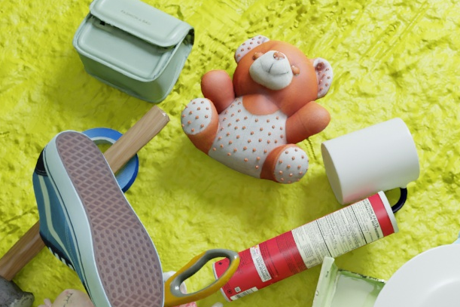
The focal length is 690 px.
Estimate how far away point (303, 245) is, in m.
0.779
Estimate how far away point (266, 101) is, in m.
0.785
